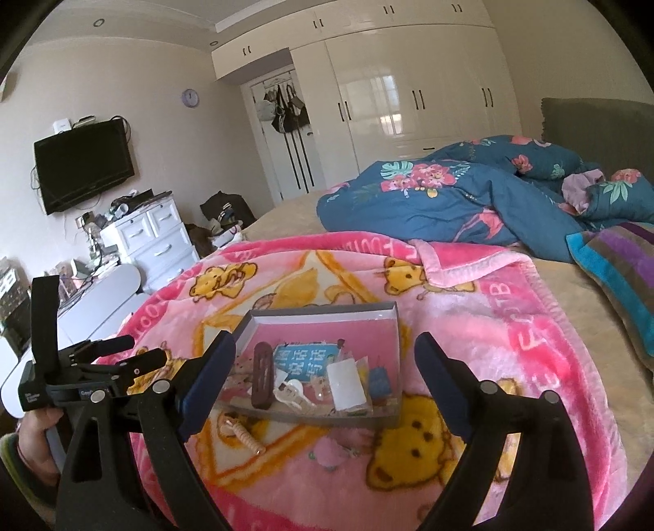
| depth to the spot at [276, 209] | 154 centimeters |
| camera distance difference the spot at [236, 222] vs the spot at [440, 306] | 165 centimeters |
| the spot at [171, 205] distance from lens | 149 centimeters |
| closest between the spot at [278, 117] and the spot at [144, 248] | The spot at [144, 248] |
